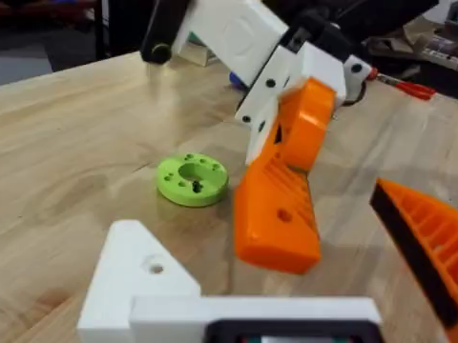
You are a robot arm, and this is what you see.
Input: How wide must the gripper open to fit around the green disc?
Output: 8.4 centimeters.
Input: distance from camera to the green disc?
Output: 45.0 centimeters.
